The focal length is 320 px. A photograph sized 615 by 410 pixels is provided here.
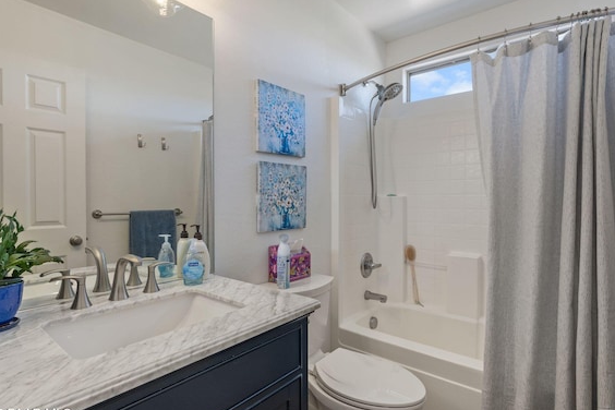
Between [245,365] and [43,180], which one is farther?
[43,180]

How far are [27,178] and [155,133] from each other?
458 mm

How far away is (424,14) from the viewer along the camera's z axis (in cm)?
232

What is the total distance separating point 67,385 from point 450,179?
2412mm

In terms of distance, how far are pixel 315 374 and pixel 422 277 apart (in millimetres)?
1364

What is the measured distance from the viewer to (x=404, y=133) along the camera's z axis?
104 inches

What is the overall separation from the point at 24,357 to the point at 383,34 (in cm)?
284

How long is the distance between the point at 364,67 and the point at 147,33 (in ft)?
5.43

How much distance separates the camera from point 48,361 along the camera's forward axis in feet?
2.26

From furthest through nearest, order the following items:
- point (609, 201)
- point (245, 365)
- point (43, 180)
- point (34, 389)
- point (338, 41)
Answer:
point (338, 41) → point (609, 201) → point (43, 180) → point (245, 365) → point (34, 389)

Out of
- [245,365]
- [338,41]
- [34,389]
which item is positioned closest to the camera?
[34,389]

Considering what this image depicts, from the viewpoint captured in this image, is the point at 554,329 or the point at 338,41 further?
the point at 338,41

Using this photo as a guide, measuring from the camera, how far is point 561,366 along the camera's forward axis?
1289 millimetres

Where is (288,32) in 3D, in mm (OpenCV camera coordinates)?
(-109, -992, 1853)

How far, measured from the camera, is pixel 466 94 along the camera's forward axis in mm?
2329

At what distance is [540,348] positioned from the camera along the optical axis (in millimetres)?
1393

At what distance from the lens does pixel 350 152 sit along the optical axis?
2270mm

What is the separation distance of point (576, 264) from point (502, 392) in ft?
2.14

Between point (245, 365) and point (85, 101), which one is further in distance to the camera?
point (85, 101)

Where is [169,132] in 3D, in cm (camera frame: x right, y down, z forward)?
(-59, -31, 138)

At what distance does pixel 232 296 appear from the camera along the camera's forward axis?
116 centimetres

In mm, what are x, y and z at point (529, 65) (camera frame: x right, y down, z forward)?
(1005, -629, 1448)

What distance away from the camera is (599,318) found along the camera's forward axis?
48.4 inches
